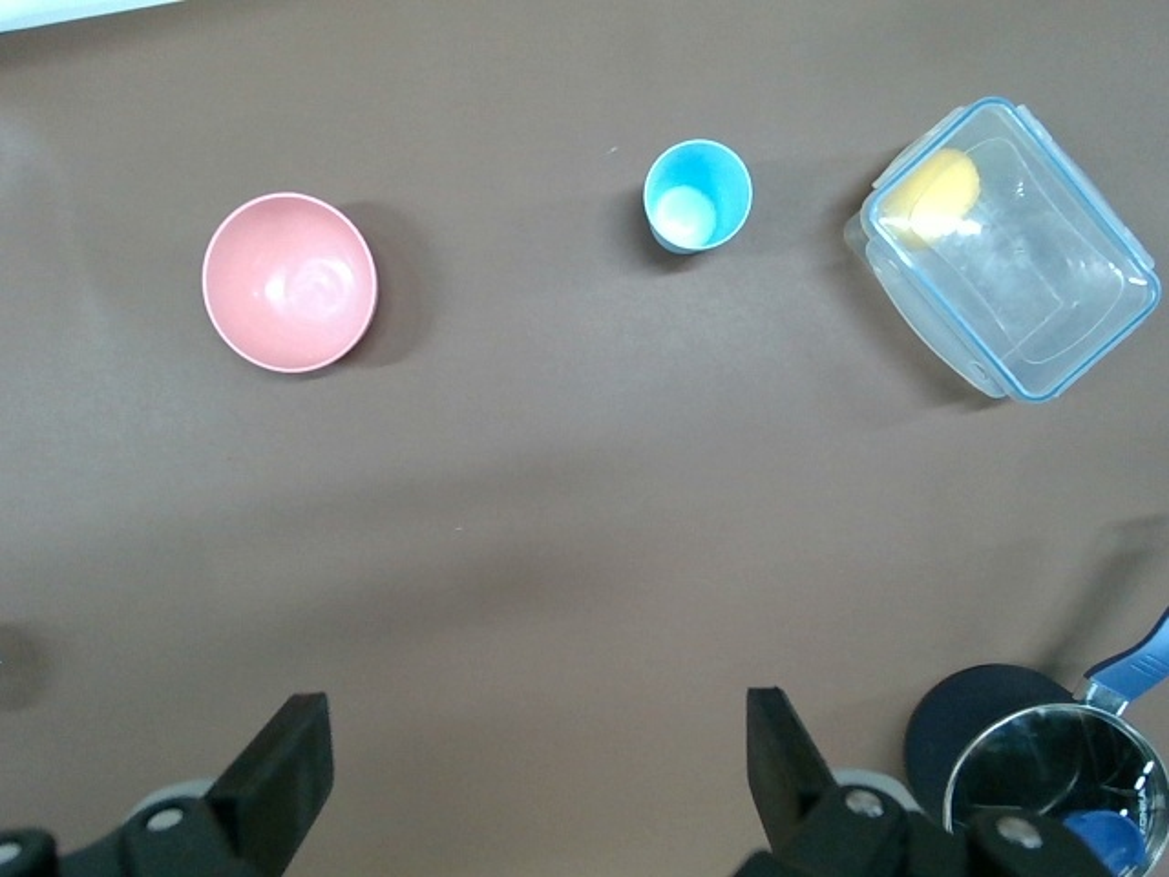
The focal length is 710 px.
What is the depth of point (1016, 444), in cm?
59.3
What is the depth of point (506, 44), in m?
0.563
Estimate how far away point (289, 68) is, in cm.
56.6
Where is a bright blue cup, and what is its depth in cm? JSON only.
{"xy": [696, 183], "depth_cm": 55.8}
